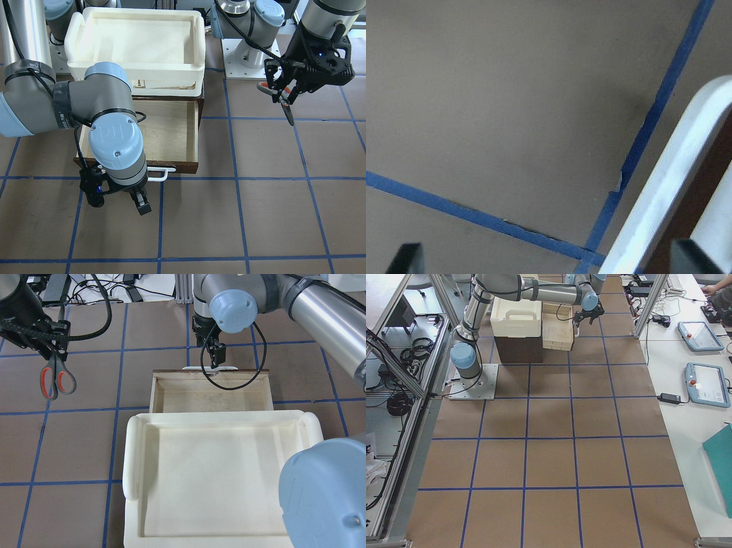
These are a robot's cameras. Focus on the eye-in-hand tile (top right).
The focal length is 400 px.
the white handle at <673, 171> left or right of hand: Right
